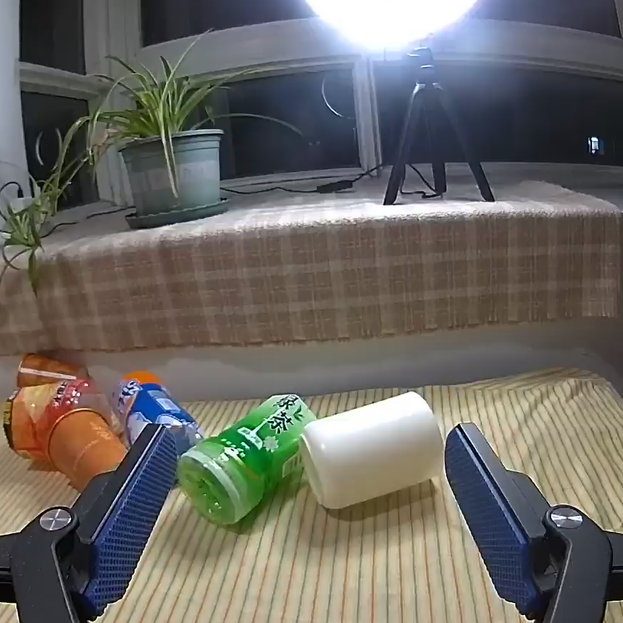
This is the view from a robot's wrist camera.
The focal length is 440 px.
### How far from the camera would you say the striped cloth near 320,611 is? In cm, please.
Roughly 22.5 cm

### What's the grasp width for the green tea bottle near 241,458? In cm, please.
Roughly 5.8 cm

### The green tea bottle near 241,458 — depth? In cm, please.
Roughly 30.1 cm

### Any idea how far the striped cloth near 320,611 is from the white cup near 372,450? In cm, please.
Roughly 11.7 cm

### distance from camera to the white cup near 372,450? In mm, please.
Roughly 293 mm

